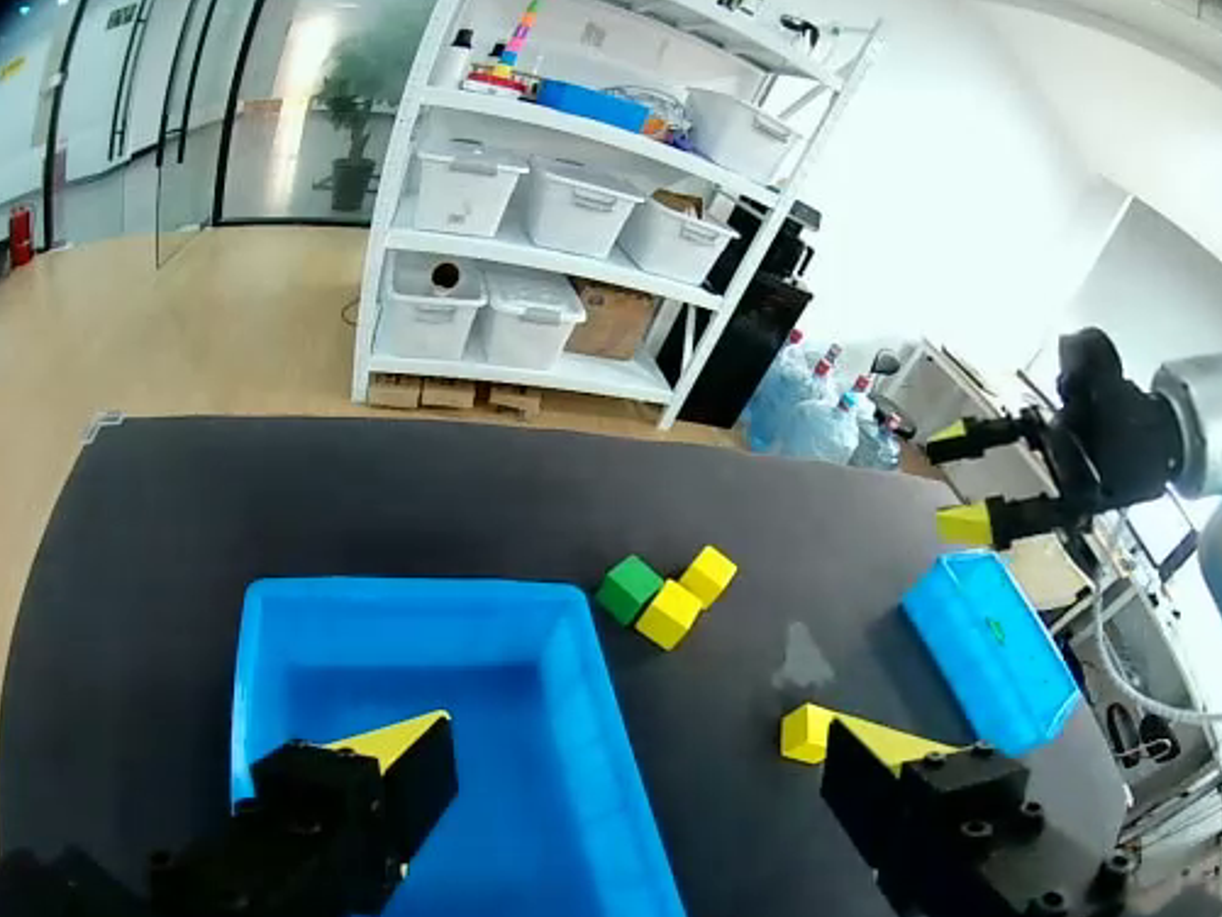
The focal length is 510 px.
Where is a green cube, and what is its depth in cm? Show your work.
Location: (628, 586)
Edge pixels: (607, 609), (650, 566)
Apparent span = sqrt((650 - 607)^2 + (609 - 566)^2) = 61 px
Physical span: about 4.1 cm
Distance = focal length * physical span / apparent span = 510 * 4.1 / 61 = 34.3 cm
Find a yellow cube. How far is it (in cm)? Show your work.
Location: (671, 610)
Edge pixels: (651, 640), (688, 591)
Apparent span = sqrt((688 - 651)^2 + (640 - 591)^2) = 61 px
Physical span: about 4.1 cm
Distance = focal length * physical span / apparent span = 510 * 4.1 / 61 = 34.3 cm
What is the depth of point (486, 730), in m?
0.258
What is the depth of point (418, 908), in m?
0.180
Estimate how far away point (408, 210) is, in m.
1.150
